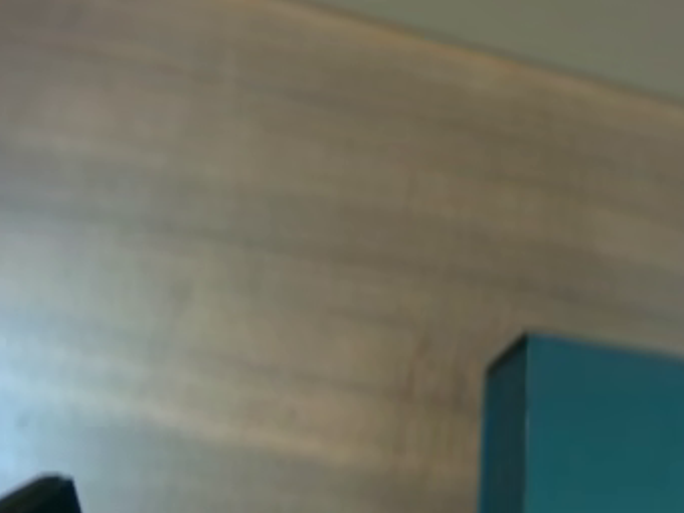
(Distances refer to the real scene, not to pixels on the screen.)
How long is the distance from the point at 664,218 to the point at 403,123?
0.767ft

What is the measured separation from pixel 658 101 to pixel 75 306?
52.4 cm

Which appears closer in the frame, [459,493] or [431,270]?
[459,493]

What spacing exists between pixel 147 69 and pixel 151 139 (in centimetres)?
6.7

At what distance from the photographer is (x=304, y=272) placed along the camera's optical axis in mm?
468

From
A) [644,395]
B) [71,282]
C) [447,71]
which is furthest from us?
[447,71]

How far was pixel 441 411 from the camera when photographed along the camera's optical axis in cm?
43.3

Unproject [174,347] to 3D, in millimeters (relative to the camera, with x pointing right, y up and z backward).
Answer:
(-108, -59, -432)

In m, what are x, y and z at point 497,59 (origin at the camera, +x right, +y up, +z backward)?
(0.142, 0.178, -0.585)

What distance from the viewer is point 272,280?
18.18 inches

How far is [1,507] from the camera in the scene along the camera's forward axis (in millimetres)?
81

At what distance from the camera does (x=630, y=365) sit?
14.78 inches

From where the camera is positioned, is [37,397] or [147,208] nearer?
[37,397]

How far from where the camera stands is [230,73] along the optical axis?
21.21 inches

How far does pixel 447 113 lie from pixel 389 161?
0.246 ft

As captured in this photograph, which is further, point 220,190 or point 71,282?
point 220,190

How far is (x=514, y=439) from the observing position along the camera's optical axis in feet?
1.211

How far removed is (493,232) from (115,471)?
31.1 cm

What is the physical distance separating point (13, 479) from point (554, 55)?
0.531 meters

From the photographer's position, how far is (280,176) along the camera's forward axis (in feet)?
1.644

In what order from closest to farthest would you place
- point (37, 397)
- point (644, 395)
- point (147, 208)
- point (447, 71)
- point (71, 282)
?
point (644, 395)
point (37, 397)
point (71, 282)
point (147, 208)
point (447, 71)

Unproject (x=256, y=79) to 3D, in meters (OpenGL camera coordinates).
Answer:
(-0.068, 0.143, -0.540)

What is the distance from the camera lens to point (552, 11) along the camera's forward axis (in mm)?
544
